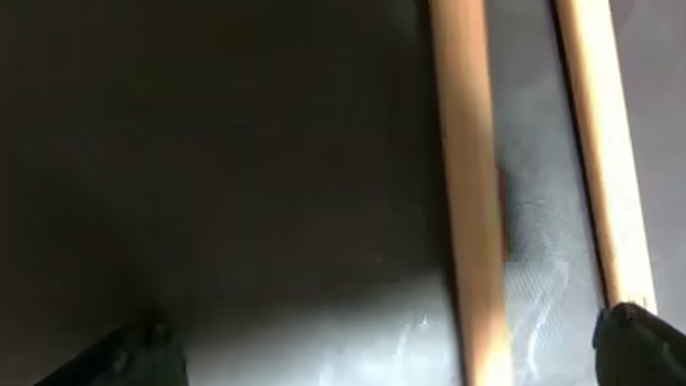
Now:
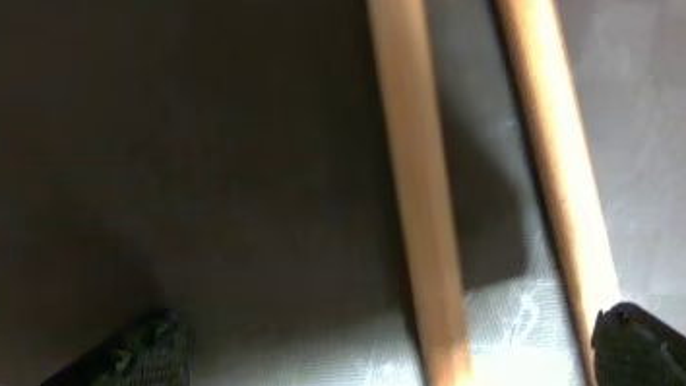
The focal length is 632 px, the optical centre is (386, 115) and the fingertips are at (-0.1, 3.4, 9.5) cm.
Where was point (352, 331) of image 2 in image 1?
[394, 290]
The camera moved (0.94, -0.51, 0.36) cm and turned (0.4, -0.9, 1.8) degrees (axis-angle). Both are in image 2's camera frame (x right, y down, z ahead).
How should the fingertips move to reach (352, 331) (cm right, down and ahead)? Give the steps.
Match in image 1: (394, 290)
Lens distortion: small
With the camera's turn undone = (394, 290) rotated by (-0.4, 0.9, -1.8) degrees = (410, 294)
Shift in x = 410 − 352 = 58 px
Pixels from centre = 410 − 386 = 24 px
Depth = (focal length × move right − pixels from centre × move ahead) / shift = (632 × 0.94 − 24 × 0.36) / 58 = (594.08 − 8.64) / 58 = 585.44 / 58 = 10.1 cm
Right of the camera = (x − centre x) × depth / focal length = (352 − 386) × 10.1 / 632 = -0.5 cm
Down from the camera = (y − centre y) × depth / focal length = (331 − 115) × 10.1 / 632 = 3.5 cm
Offset = (right, down, depth) − fingertips = (-0.5, 3.5, 10.1) − (-0.1, 3.4, 9.5) = (-0.4, 0.1, 0.6) cm
Between the fingers? yes
